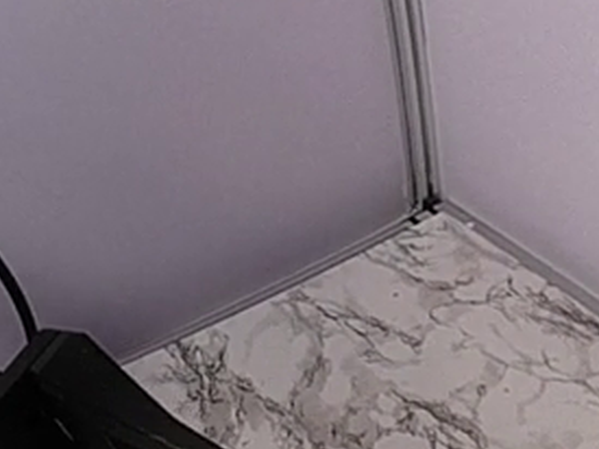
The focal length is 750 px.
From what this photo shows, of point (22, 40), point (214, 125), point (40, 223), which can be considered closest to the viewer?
point (22, 40)

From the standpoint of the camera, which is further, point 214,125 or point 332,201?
point 332,201

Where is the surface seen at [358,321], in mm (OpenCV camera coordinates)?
(61, 99, 769)

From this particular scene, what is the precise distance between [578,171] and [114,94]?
0.46 meters

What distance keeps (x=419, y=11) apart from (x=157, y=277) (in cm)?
42.3

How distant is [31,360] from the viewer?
210 millimetres

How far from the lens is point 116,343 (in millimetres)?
834

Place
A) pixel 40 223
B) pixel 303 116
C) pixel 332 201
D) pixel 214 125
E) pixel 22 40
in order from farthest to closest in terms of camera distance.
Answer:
1. pixel 332 201
2. pixel 303 116
3. pixel 214 125
4. pixel 40 223
5. pixel 22 40

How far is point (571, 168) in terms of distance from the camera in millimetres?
720

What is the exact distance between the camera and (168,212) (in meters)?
0.80

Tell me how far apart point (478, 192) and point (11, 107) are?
1.765ft

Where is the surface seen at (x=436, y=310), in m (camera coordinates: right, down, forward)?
(0.141, 0.088, 0.761)

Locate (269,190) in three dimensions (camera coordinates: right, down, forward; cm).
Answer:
(-3.5, -3.8, 85.0)

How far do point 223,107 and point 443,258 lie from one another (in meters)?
0.29

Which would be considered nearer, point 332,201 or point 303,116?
point 303,116

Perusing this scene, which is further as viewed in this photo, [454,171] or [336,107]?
[454,171]

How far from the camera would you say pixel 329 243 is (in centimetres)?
92.8

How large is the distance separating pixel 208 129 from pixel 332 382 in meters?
0.29

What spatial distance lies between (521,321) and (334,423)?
215 mm

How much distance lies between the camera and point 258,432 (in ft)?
2.18

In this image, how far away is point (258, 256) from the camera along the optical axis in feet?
2.89

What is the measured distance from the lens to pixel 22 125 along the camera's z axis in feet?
2.22

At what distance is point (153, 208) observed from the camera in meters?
0.79
